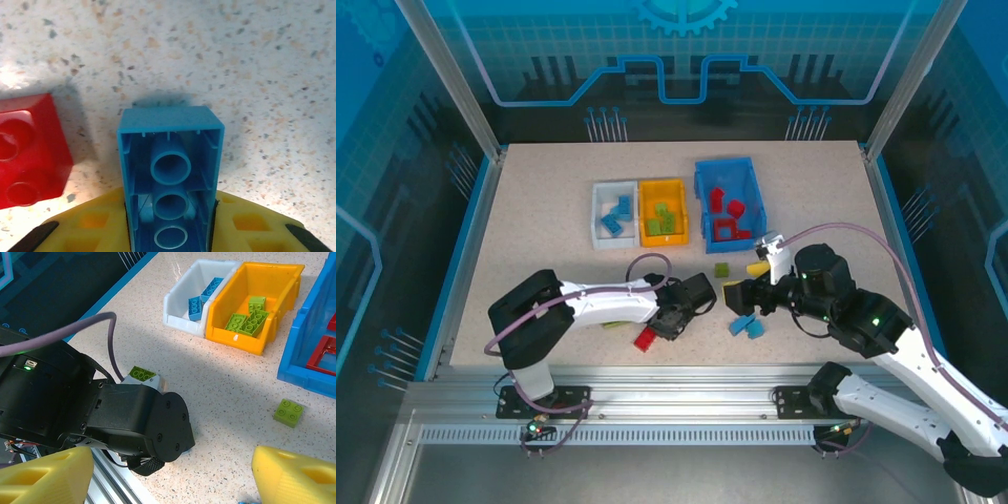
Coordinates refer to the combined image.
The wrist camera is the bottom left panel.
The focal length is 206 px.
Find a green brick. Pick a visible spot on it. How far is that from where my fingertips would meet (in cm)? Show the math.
Where the fingertips would meet: pixel (171, 456), depth ~ 9.3 cm
Green brick: pixel (287, 412), depth ~ 31.0 cm
Forward = object depth - fingertip depth = 31.0 - 9.3 = 21.7 cm
Right of the fingertips ~ 18.0 cm
Down from the fingertips ~ 1.4 cm
Total distance = sqrt(forward**2 + right**2 + down**2) = sqrt(21.7**2 + 18.0**2 + 1.4**2) = 28.2 cm
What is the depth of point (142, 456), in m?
0.162
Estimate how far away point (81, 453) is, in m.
0.082
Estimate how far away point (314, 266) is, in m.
0.461
